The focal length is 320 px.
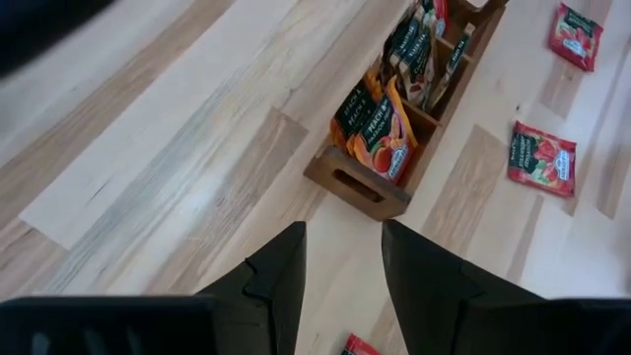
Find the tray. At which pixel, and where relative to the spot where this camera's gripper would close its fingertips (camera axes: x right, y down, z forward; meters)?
(357,188), offset (0.020, -0.013, 0.134)

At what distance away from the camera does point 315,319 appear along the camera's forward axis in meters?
0.247

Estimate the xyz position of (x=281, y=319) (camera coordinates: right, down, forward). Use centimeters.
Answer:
(-0.8, 2.9, 6.7)

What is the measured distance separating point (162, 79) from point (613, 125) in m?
0.483

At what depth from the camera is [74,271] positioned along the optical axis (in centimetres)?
22.2

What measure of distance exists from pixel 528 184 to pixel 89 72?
414 mm

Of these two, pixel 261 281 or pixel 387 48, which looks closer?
pixel 261 281

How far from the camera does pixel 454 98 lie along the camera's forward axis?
0.267 meters

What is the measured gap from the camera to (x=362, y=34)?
1.064 feet

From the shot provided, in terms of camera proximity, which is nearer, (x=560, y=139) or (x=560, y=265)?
(x=560, y=265)

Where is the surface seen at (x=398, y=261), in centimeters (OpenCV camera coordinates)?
(2.2, 2.3, 8.8)

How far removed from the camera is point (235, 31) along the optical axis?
11.61 inches

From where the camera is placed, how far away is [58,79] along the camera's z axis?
0.252 metres

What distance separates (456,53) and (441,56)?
0.162 ft

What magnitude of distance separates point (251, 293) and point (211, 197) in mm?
206

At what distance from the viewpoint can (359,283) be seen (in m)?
0.261

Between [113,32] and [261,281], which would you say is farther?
[113,32]

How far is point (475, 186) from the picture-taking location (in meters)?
0.306
